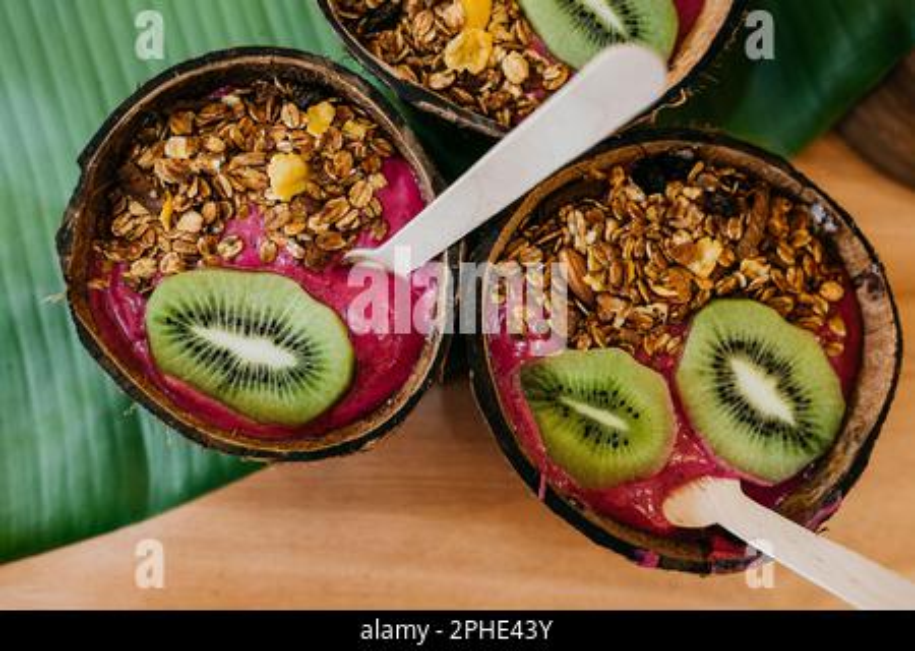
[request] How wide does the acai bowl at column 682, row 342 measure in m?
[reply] 0.129 metres
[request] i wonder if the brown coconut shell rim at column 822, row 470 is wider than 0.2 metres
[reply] no
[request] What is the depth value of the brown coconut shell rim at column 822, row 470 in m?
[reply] 0.479 metres
